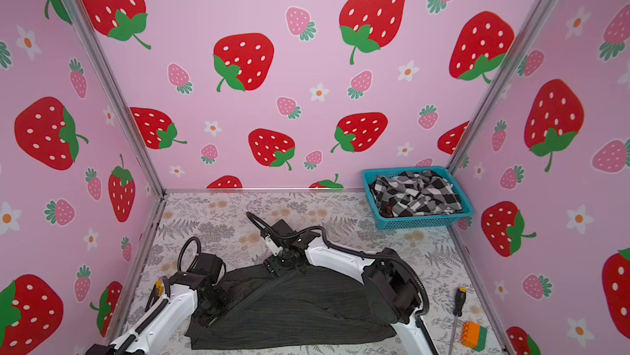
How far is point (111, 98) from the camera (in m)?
0.92
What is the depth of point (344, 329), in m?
0.86
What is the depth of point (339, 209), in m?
1.17
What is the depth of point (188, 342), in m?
0.85
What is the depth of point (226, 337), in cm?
84.5
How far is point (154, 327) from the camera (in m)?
0.49
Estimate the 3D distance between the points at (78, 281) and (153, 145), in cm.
54.4
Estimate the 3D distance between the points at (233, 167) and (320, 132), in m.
0.37
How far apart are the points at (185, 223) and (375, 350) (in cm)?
79.1
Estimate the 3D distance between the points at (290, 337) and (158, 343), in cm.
44.2
